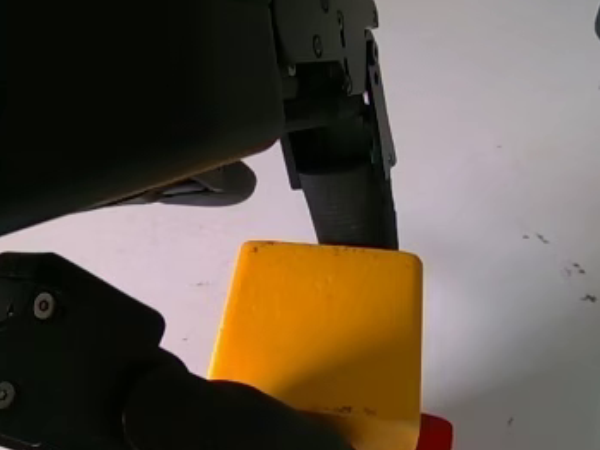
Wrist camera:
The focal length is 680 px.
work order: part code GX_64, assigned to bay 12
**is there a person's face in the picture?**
no, there isn't

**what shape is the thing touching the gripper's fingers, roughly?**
blocky, with rounded corners

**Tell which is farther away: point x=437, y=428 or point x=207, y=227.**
point x=207, y=227

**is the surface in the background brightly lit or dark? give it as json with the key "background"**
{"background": "brightly lit"}

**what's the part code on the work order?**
GX_64

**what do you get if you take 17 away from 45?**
taking 17 away from 45 leaves 28.

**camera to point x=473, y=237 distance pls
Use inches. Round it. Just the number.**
12

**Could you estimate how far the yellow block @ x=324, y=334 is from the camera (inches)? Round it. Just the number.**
6

